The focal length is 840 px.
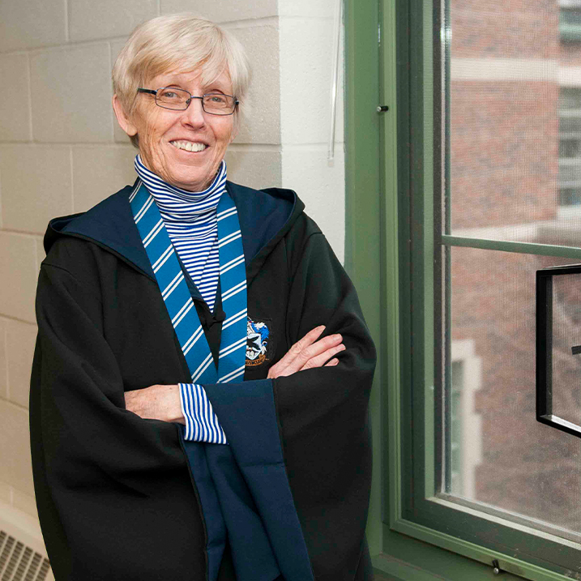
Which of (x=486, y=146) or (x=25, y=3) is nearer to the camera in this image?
(x=486, y=146)

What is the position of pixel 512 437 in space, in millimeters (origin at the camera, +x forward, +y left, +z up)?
(1668, -442, -293)

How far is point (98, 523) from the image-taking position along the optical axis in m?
1.29

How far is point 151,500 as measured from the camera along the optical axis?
4.33ft

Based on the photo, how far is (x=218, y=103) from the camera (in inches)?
57.1

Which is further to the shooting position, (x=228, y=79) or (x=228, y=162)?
(x=228, y=162)

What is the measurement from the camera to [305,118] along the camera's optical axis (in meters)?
1.72

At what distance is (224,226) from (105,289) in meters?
0.25

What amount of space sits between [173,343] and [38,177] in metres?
1.13

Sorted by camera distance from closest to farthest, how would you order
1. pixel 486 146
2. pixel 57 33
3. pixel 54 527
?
pixel 54 527 → pixel 486 146 → pixel 57 33

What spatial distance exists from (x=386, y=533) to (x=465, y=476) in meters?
0.26

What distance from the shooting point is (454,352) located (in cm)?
174

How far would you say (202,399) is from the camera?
1334mm

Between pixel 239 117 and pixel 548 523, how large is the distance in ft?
3.20

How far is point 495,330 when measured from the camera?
1.67m

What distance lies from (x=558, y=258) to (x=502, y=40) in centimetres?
43

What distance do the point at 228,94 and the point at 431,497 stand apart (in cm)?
96

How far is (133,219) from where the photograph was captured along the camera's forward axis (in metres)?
1.44

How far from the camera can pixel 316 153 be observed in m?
1.75

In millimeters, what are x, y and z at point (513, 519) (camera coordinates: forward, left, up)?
(1682, -447, -460)

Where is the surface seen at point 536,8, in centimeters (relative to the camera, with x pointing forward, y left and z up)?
(152, -45, 51)

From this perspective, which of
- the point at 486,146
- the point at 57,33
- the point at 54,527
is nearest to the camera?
the point at 54,527
